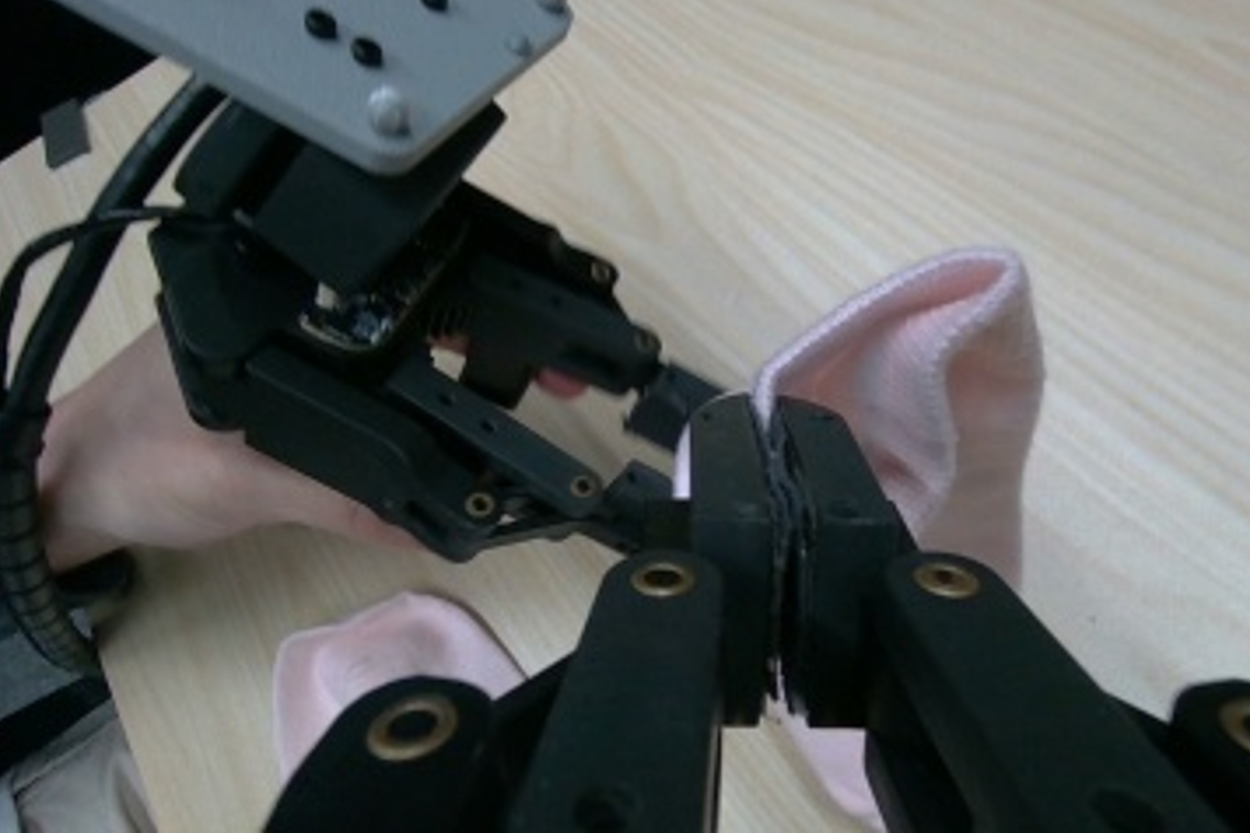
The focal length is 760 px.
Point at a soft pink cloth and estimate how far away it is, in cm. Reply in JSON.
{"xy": [414, 635], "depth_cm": 23.0}
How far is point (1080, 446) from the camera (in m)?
0.217
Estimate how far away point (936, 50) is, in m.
0.288
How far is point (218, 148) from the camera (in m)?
0.132
